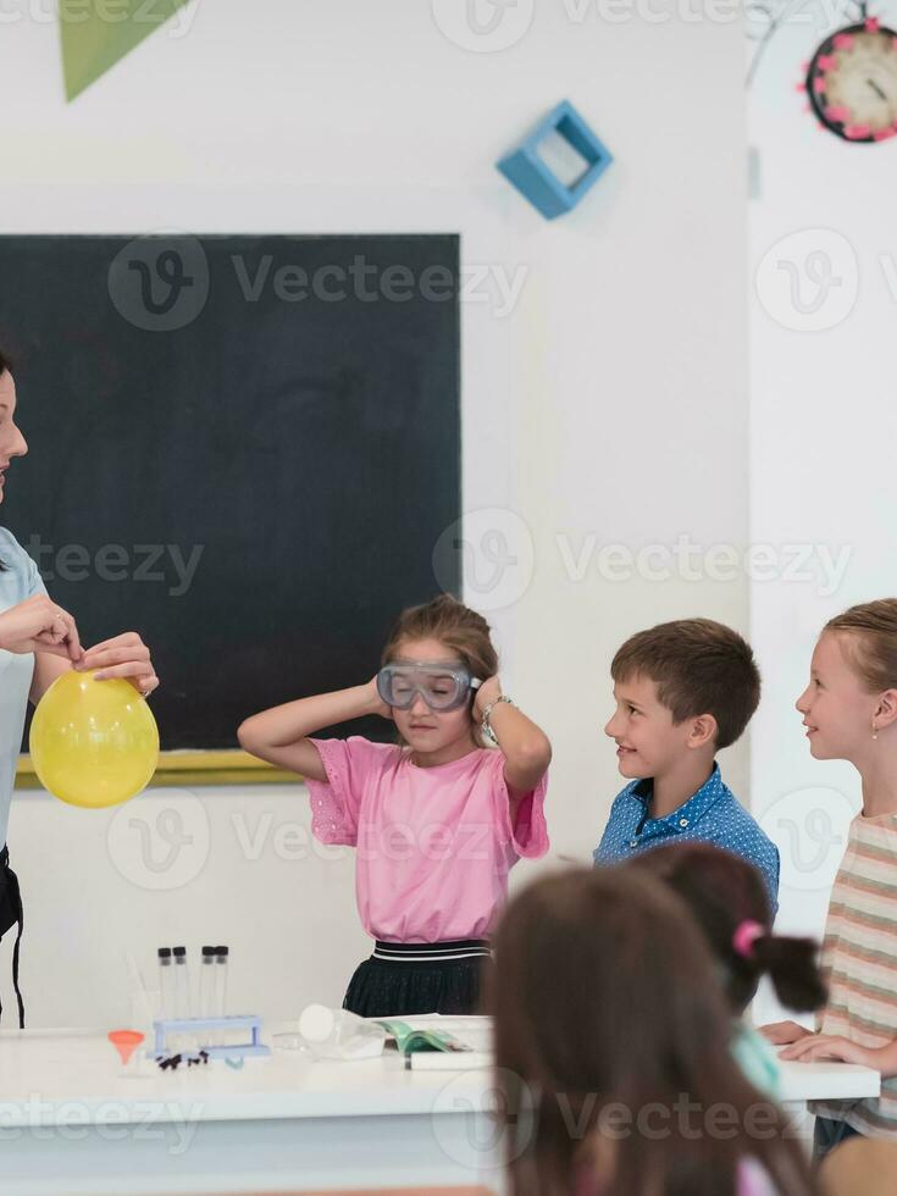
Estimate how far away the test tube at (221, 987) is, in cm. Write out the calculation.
Edges: (221, 945), (218, 1020)
Real size ≈ 9.4 cm
Size in pixels = √((221 - 218)² + (1020 - 945)²) = 75 px
Focal length ≈ 3390 px
Distance = focal length · real size / size in pixels = 3390 · 9.4 / 75 = 424.9 cm
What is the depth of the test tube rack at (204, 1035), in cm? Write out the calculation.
Edges: (152, 1046), (268, 1047)
Real size ≈ 13.7 cm
Size in pixels = √((268 - 152)² + (1047 - 1046)²) = 116 px
Distance = focal length · real size / size in pixels = 3390 · 13.7 / 116 = 400.4 cm
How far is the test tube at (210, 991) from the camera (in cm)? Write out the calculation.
Edges: (209, 945), (206, 1027)
Real size ≈ 10.4 cm
Size in pixels = √((209 - 206)² + (1027 - 945)²) = 82 px
Distance = focal length · real size / size in pixels = 3390 · 10.4 / 82 = 430.0 cm
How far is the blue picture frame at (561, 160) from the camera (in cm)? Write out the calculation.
Edges: (588, 123), (518, 193)
Real size ≈ 17.6 cm
Size in pixels = √((588 - 518)² + (193 - 123)²) = 99 px
Distance = focal length · real size / size in pixels = 3390 · 17.6 / 99 = 602.7 cm
